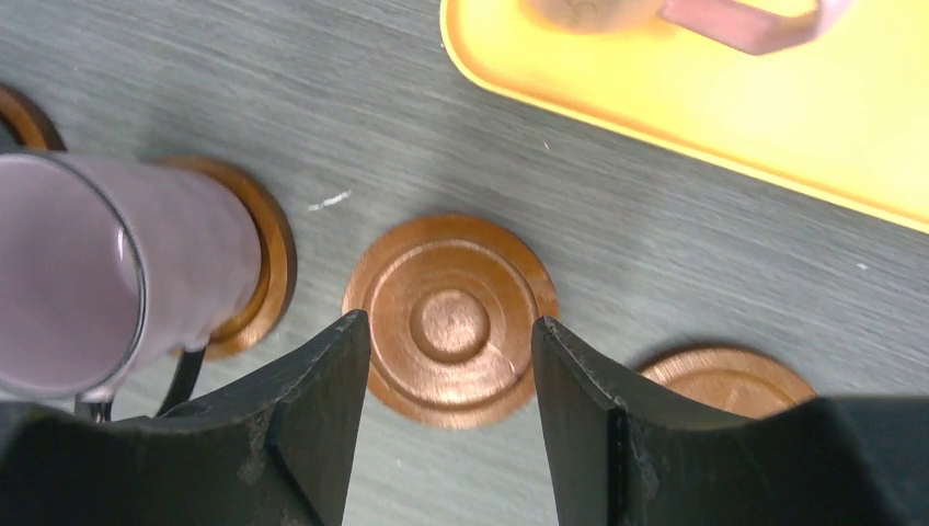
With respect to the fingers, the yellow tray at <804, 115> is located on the right.
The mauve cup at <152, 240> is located 109mm from the end effector's fingertips.
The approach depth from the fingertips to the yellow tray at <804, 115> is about 102mm.
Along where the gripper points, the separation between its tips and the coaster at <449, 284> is 62mm.
